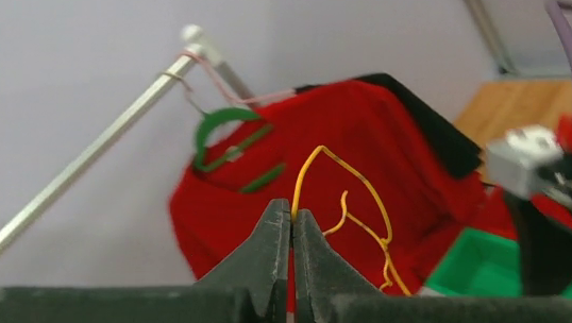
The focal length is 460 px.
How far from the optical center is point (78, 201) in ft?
2.33

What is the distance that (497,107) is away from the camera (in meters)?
1.02

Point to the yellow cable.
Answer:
(343,211)

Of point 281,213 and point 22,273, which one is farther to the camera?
point 22,273

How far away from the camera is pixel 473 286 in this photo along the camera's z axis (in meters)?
0.73

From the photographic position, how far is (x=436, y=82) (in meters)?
1.05

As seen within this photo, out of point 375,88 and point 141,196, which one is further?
point 141,196

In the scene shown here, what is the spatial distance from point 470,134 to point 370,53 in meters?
0.30

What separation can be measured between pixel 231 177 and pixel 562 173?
503 millimetres

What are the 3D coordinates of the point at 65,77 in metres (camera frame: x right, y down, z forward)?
(-0.328, -0.126, 0.684)

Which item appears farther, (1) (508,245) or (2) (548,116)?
(2) (548,116)

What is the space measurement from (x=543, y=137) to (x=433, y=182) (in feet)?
1.19

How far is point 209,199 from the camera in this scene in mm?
720

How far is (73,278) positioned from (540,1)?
1.03 m

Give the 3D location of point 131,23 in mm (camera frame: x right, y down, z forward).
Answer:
(-241, -215, 718)

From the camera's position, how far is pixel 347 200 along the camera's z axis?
713 millimetres

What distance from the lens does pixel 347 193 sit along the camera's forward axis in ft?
2.31

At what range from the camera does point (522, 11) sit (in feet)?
3.27
